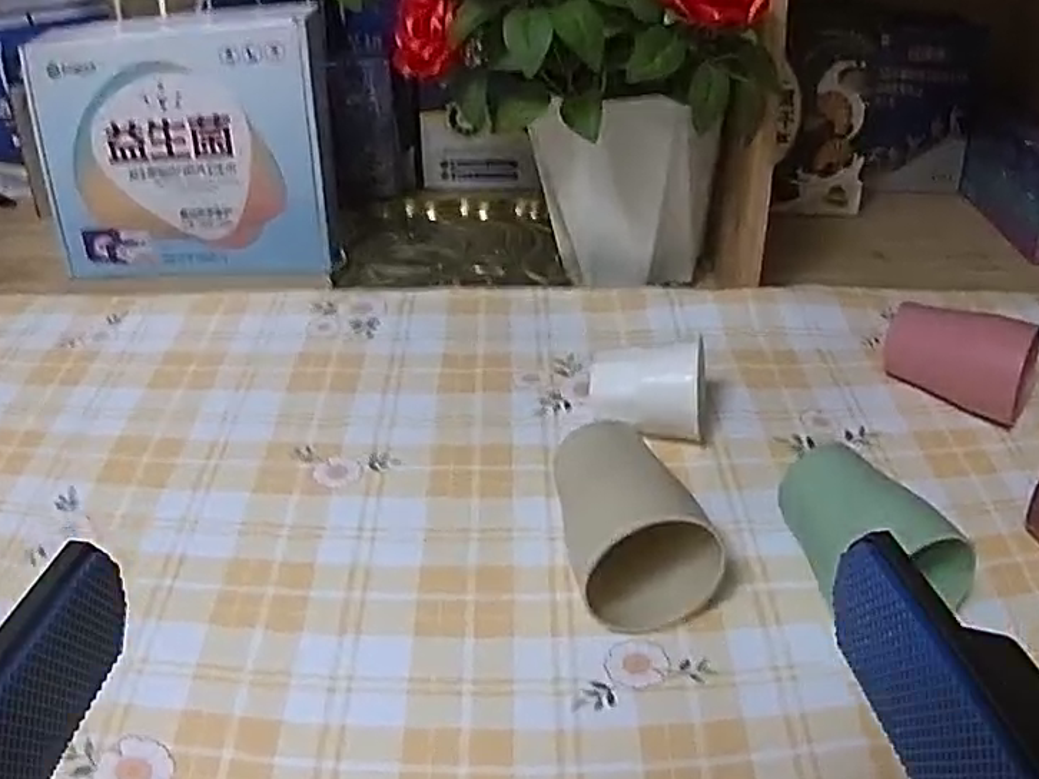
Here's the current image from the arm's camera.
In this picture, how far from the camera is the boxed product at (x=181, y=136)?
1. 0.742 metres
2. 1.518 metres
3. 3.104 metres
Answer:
1.
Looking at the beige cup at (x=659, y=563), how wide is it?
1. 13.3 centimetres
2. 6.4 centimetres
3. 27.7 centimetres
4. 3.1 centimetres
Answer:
2.
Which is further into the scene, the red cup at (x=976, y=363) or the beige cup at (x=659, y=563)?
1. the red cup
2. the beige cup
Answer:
1.
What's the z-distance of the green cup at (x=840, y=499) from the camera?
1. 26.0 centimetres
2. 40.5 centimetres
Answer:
2.
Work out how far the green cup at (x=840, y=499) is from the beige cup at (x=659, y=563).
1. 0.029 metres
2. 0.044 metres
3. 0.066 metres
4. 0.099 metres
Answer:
4.
